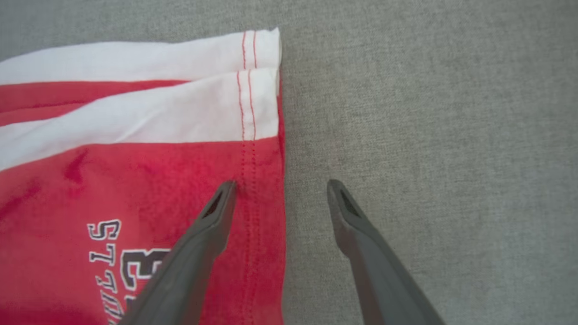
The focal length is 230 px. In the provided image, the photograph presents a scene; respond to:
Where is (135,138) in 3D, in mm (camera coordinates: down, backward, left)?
(-11, -106, 72)

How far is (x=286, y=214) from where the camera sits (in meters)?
0.108

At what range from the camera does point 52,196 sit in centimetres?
11.2

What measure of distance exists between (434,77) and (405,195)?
2.20 inches

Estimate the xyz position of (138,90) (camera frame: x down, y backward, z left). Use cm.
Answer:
(-3.5, -10.9, 7.3)

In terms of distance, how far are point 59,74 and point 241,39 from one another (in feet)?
0.334

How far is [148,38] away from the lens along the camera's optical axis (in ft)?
0.403

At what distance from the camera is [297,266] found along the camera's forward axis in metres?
0.107

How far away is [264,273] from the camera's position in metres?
0.103

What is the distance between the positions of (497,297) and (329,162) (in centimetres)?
9.5

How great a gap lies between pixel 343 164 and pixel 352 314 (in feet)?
0.227

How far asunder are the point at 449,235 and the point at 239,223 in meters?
0.094

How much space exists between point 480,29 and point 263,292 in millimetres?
159

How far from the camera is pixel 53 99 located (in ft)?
0.379

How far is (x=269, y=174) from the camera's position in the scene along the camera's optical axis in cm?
10.3

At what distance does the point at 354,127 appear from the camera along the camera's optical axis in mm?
105

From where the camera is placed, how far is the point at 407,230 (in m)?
0.101

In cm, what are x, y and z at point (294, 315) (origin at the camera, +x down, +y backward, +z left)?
(7.3, -10.7, -0.3)
